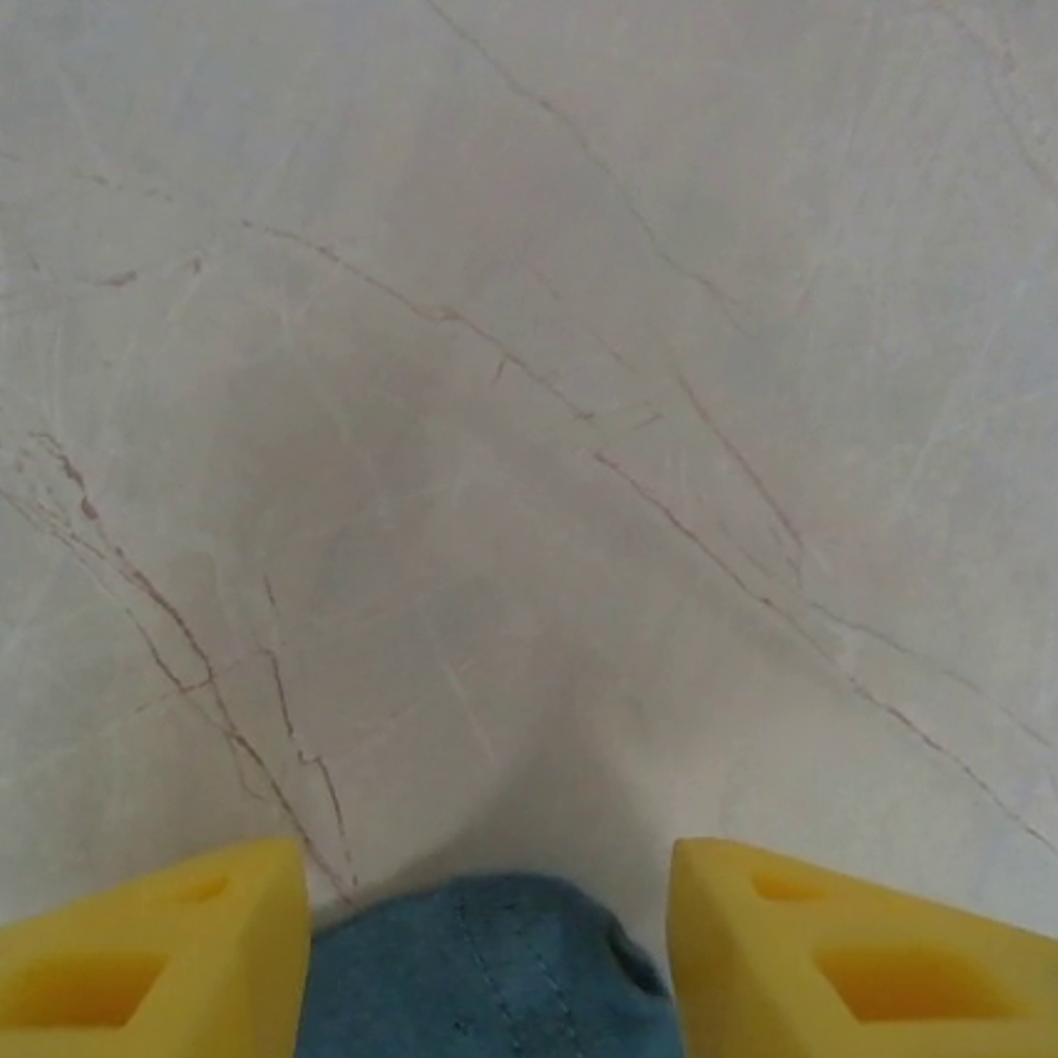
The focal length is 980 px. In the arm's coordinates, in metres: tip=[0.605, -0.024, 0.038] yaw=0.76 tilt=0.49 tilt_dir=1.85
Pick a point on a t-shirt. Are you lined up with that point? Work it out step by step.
T-shirt: at (483, 1004)
Where the gripper would land: (466, 855)
Gap right in the image ≈ 0.000 m
Gap up in the image ≈ -0.014 m
Image right, in the arm's axes = (cos(yaw), sin(yaw)) = (cos(0.76), sin(0.76)) = (0.725, 0.689)
Image up, in the arm's axes = (-sin(yaw), cos(yaw)) = (-0.689, 0.725)
Move = gap right × image right + gap up × image up = 0.000 × (0.725, 0.689) + (-0.014) × (-0.689, 0.725) = (0.010, -0.010) m
Target = tip + move = (0.605, -0.024) + (0.010, -0.010) = (0.615, -0.034) m
Distance to move = √(0.010² + (-0.010)²) = 0.014 m
Lined up (within 0.02 m)? 0.014 < 0.02, so yes
